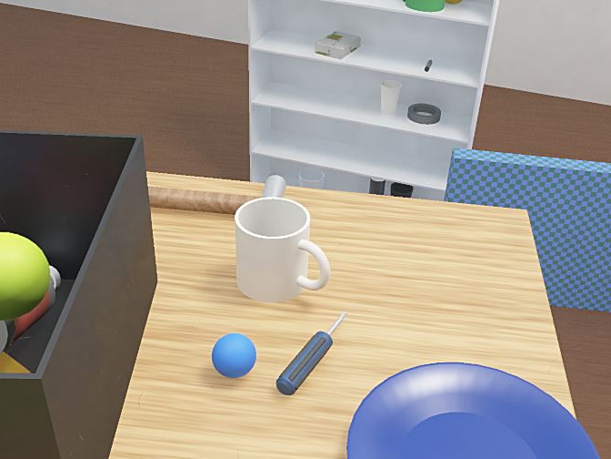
Looking through the camera, pixel (25, 261) is about 53.9 cm away.
Relative to the camera, the mug at (275, 257) sits at a depth of 70.2 cm.
Between the ball at (234, 355) and pixel (171, 252), the one that lies farther from the camera is pixel (171, 252).
Between pixel (65, 193) and pixel (259, 94), the more distant from the lens is pixel (259, 94).
Depth comparison of pixel (206, 277) and the screwdriver at (306, 360): the farther is pixel (206, 277).
The z-distance from the camera to pixel (75, 177) is 68.1 cm.
